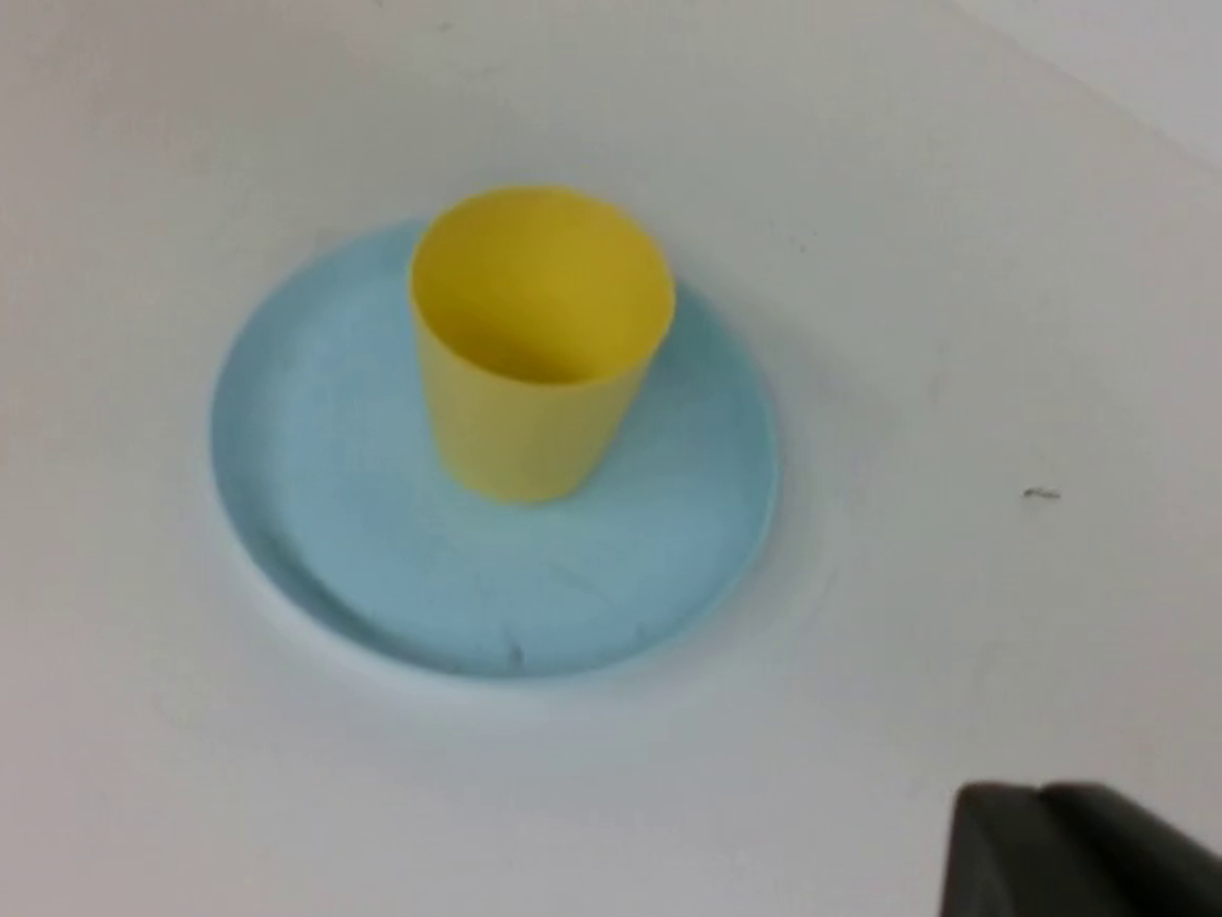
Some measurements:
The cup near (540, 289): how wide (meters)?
About 0.072 metres
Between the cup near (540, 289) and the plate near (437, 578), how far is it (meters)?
About 0.097 metres
